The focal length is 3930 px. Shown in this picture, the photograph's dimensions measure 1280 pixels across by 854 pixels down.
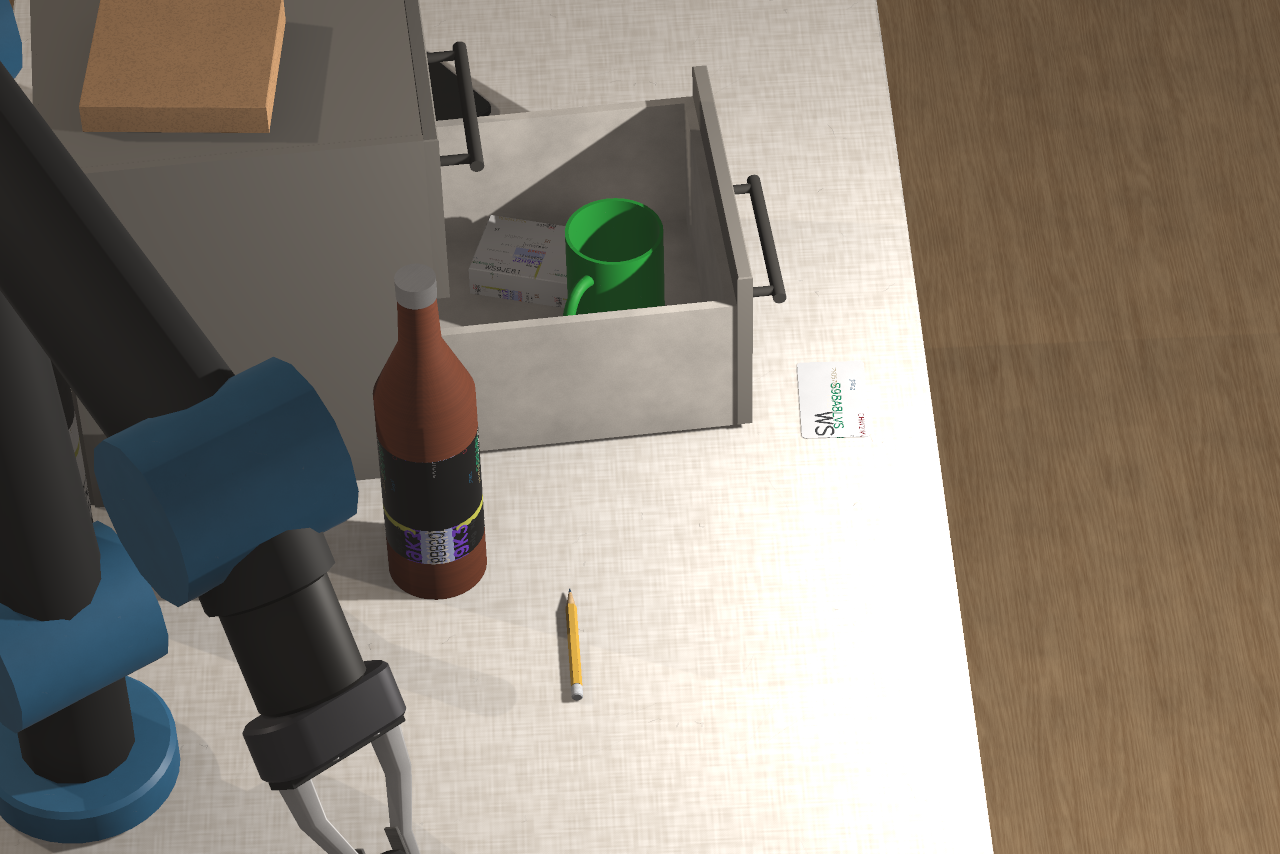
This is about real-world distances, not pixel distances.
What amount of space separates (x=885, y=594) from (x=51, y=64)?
0.74 metres

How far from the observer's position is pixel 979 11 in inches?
176.00

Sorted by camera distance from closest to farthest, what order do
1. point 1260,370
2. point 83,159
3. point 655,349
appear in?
point 83,159, point 655,349, point 1260,370

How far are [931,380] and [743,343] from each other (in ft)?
3.33

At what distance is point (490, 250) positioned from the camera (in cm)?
322.7

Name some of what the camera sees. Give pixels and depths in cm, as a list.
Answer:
- mug [614,257]: 318.3 cm
- bottle [428,451]: 289.2 cm

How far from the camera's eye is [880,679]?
294.2cm

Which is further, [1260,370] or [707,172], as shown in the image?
[1260,370]

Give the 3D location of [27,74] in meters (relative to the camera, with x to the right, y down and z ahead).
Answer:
(-0.538, -0.310, 3.455)

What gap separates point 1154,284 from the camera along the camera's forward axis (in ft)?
13.60

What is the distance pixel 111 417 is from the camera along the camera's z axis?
2.35m

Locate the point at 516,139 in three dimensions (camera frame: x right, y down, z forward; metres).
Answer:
(-0.101, -0.234, 3.207)

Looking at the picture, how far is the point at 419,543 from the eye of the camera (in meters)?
2.96

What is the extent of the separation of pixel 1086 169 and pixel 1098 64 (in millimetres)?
179

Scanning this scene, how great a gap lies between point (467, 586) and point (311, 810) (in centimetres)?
66.7

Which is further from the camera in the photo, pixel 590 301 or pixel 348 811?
pixel 590 301

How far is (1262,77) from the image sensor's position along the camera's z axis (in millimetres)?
4380

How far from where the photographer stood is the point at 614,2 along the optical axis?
11.520ft
